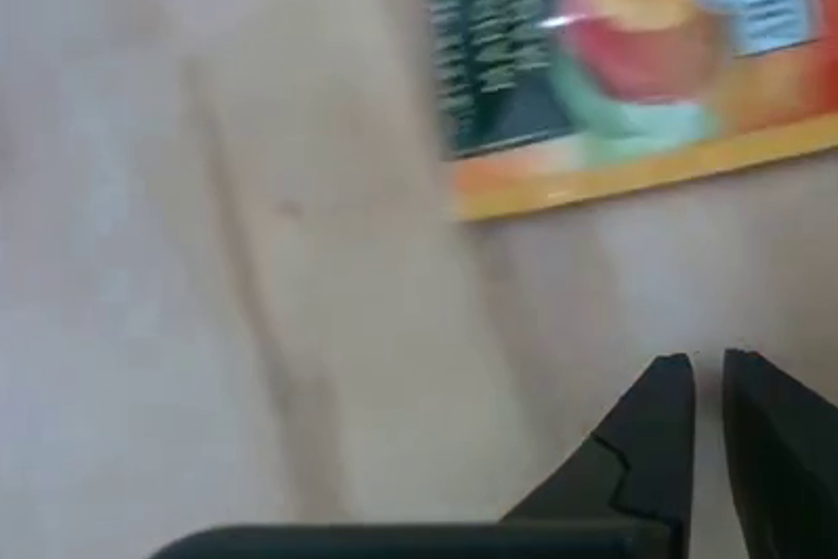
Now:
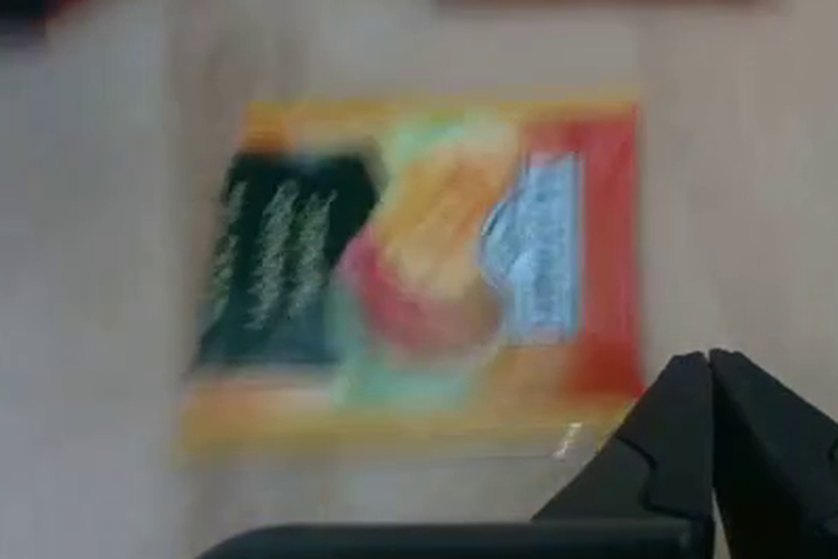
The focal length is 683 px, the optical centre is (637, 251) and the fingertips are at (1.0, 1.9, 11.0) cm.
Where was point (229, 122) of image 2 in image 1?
out of view
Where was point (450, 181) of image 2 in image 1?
out of view
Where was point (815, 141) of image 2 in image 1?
out of view
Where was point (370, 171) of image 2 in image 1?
out of view
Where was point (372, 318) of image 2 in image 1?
[596, 75]
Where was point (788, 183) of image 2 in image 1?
out of view
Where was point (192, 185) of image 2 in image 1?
out of view
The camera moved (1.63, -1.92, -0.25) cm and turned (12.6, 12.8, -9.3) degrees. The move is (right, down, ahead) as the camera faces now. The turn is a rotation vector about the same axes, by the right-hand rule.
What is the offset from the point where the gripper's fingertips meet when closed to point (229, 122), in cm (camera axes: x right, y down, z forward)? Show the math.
Match in image 1: out of view, so can't triangulate
Depth by eye ≈ 13.4 cm
Right of the camera = (x − centre x) × depth / focal length = (229 − 637) × 13.4 / 683 = -8.0 cm
Down from the camera = (y − centre y) × depth / focal length = (122 − 251) × 13.4 / 683 = -2.5 cm
From the fingertips = (right, down, depth) − fingertips = (-8.0, -2.5, 13.4) − (1.0, 1.9, 11.0) = (-9.0, -4.4, 2.4) cm
Between the fingers? no
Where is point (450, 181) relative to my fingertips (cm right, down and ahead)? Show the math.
Match in image 1: out of view, so can't triangulate
Depth by eye ≈ 13.0 cm
Right of the camera = (x − centre x) × depth / focal length = (450 − 637) × 13.0 / 683 = -3.6 cm
Down from the camera = (y − centre y) × depth / focal length = (181 − 251) × 13.0 / 683 = -1.3 cm
From the fingertips = (right, down, depth) − fingertips = (-3.6, -1.3, 13.0) − (1.0, 1.9, 11.0) = (-4.6, -3.2, 2.0) cm
Between the fingers? no
